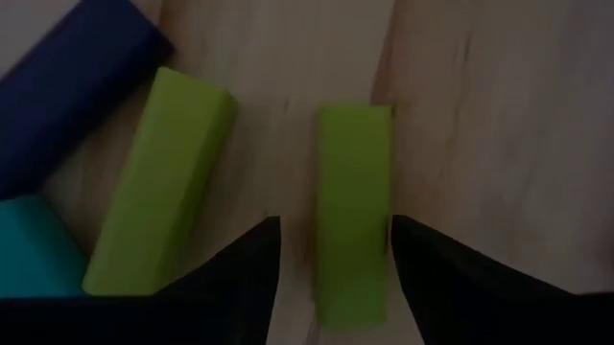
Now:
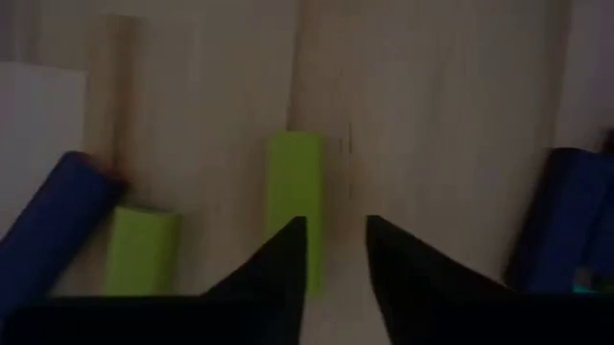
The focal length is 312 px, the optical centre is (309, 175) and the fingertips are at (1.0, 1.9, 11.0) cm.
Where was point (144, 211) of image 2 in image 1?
[194, 77]
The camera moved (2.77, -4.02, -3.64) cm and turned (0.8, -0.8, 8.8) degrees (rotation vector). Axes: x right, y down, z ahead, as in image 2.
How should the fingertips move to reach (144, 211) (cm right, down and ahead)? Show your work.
In image 1: (194, 77)
Lens distortion: small
With the camera's turn undone = (194, 77) rotated by (-0.8, 0.8, -8.8) degrees = (186, 100)
Disparity in y = 100 − 211 = -111 px
Pixels from centre = 100 − 175 = -75 px
Depth = (focal length × move down − pixels from centre × move ahead) ÷ disparity = (312 × (-4.02) − (-75) × (-3.64)) ÷ (-111) = (-1254.24 − 273) ÷ (-111) = -1527.24 ÷ (-111) = 13.8 cm
Right of the camera = (x − centre x) × depth ÷ focal length = (144 − 309) × 13.8 ÷ 312 = -7.3 cm
Down from the camera = (y − centre y) × depth ÷ focal length = (211 − 175) × 13.8 ÷ 312 = 1.6 cm
From the fingertips = (right, down, depth) − fingertips = (-7.3, 1.6, 13.8) − (1.0, 1.9, 11.0) = (-8.3, -0.3, 2.8) cm
Is that point where the fingertips would close? no
